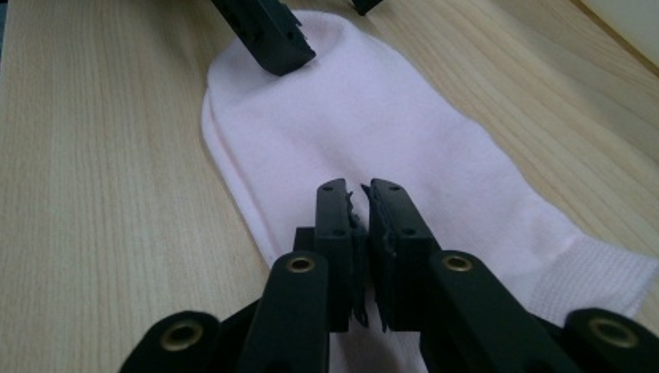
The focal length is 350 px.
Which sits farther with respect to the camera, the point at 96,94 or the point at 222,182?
the point at 96,94

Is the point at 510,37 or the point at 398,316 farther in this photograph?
the point at 510,37

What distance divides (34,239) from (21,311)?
0.92 inches

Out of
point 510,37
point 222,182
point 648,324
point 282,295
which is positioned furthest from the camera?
point 510,37

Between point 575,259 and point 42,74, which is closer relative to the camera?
point 575,259

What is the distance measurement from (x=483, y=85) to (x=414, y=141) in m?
0.071

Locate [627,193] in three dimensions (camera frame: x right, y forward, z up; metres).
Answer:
(0.107, 0.124, -0.003)

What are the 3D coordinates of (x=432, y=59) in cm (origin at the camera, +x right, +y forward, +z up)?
(4.8, 16.0, 5.9)

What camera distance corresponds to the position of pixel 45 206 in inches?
4.71

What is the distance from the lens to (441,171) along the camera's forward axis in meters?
0.098

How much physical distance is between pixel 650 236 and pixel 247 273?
0.133 metres

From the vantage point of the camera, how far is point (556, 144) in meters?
0.135

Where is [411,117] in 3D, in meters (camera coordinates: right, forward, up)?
(0.026, 0.110, 0.022)

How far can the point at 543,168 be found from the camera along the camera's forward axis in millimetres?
129

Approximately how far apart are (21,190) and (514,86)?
199mm

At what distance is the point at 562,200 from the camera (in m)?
0.122

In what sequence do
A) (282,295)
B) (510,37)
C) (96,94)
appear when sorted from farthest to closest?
1. (510,37)
2. (96,94)
3. (282,295)

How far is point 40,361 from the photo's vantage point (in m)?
0.095

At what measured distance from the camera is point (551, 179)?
0.415 ft

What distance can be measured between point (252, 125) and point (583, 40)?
6.53 inches

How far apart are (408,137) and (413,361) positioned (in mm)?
61

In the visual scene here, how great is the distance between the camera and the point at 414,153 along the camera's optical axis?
102 mm

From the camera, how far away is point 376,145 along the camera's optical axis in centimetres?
10.4
